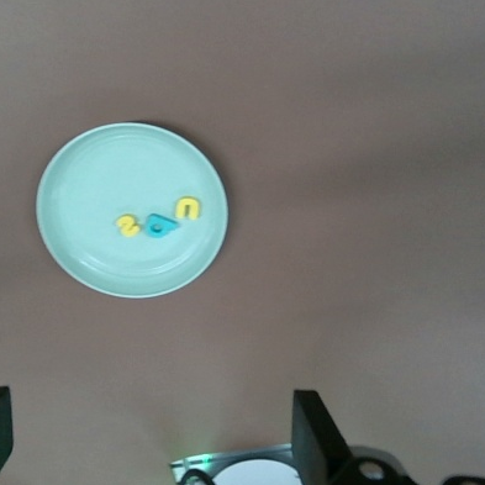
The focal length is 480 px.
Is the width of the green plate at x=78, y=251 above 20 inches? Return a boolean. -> False
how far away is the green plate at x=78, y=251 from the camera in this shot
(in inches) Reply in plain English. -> 21.2 inches from the camera.
